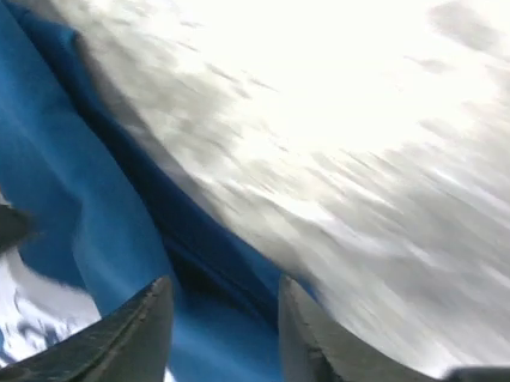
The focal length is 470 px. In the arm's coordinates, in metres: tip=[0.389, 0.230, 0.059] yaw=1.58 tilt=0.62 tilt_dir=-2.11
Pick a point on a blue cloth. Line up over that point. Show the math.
Blue cloth: pixel (8, 95)
Where the gripper would land: (285, 228)
Gap right in the image ≈ -0.094 m
Gap up in the image ≈ 0.047 m
Image right, in the arm's axes = (cos(yaw), sin(yaw)) = (cos(1.58), sin(1.58)) = (-0.009, 1.000)
Image up, in the arm's axes = (-sin(yaw), cos(yaw)) = (-1.000, -0.009)
Move = gap right * image right + gap up * image up = -0.094 * (-0.009, 1.000) + 0.047 * (-1.000, -0.009) = (-0.046, -0.094) m
New position = tip + move = (0.389, 0.230) + (-0.046, -0.094) = (0.343, 0.136) m
Distance to move = sqrt((-0.046)^2 + (-0.094)^2) = 0.105 m
Lined up before moving (within 0.02 m)? 0.105 >= 0.02, so no
